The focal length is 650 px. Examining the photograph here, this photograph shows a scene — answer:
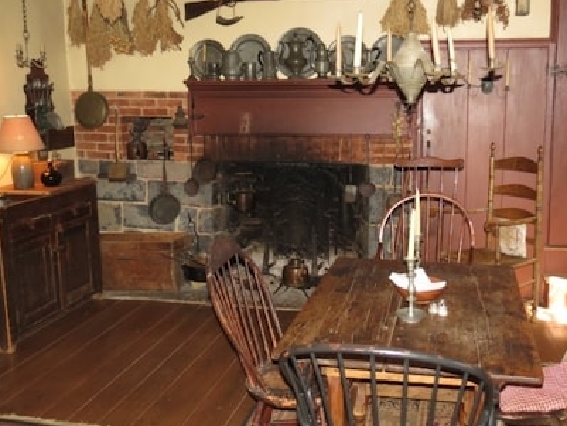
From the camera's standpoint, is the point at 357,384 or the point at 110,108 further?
the point at 110,108

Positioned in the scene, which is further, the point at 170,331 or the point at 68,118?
the point at 68,118

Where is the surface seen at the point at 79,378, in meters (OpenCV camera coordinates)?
(-1.13, 0.92, 3.75)

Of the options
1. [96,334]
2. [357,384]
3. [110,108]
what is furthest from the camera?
[110,108]

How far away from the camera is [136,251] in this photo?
16.7ft

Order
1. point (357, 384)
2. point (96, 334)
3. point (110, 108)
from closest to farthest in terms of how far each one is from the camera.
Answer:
1. point (357, 384)
2. point (96, 334)
3. point (110, 108)

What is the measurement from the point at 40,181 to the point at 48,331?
3.62 ft

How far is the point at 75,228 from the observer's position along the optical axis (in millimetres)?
4781

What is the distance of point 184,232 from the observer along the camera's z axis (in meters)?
5.32

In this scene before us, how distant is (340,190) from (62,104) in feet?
7.61

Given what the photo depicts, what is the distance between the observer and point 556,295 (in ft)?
14.9

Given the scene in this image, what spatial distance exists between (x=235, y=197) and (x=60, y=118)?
4.94 ft

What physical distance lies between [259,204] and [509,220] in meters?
2.01

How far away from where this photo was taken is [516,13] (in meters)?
4.49

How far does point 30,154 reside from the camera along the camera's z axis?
16.0 feet

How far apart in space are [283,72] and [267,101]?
0.83 ft

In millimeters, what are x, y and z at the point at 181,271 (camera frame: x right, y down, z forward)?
(-784, 448, 5144)

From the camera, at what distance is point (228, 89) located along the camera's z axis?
505 centimetres

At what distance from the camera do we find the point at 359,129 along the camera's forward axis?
491cm

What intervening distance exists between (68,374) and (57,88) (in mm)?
2436

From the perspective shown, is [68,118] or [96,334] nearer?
[96,334]

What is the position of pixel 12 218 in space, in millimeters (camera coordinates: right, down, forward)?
(-1658, 32, 4130)

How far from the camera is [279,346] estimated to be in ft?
7.62
